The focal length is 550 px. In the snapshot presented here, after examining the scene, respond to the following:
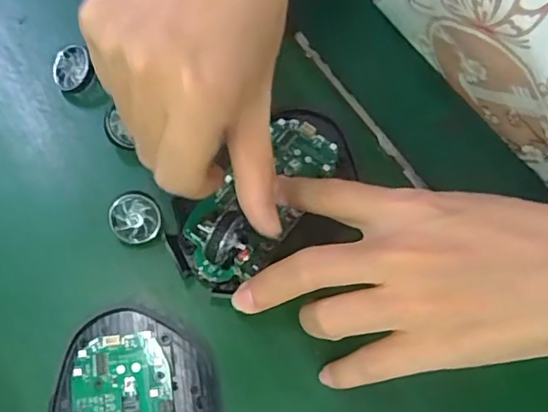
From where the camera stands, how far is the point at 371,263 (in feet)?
0.71

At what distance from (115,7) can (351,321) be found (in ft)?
0.49

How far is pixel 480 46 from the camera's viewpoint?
26.2 cm

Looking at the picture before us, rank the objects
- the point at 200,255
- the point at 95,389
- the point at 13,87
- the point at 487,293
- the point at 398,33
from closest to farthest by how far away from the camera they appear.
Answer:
the point at 487,293 → the point at 95,389 → the point at 200,255 → the point at 13,87 → the point at 398,33

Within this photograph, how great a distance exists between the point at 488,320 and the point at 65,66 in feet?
0.81

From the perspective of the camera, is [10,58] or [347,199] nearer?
[347,199]

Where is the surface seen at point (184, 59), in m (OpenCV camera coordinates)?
(-0.031, -0.050, 0.187)

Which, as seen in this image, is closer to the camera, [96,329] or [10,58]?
[96,329]

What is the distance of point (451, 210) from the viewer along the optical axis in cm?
22.1

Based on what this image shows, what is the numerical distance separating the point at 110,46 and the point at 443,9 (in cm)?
15.5

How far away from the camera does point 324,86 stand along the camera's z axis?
35.6cm

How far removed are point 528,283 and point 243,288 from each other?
11.5 centimetres

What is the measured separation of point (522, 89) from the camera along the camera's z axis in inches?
10.21

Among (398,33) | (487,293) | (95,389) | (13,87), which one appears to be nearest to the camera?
(487,293)

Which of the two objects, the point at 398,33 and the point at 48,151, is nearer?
the point at 48,151

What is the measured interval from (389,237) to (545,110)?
0.310ft

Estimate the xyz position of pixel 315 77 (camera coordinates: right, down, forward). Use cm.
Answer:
(2.5, -8.1, 35.6)

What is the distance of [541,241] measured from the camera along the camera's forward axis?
0.688 feet

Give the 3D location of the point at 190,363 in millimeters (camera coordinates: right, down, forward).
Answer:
(-40, 75, 253)

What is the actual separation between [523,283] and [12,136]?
0.856 ft

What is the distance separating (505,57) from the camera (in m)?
0.25

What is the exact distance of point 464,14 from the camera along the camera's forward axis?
9.97 inches

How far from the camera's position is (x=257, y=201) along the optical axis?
22.7 centimetres
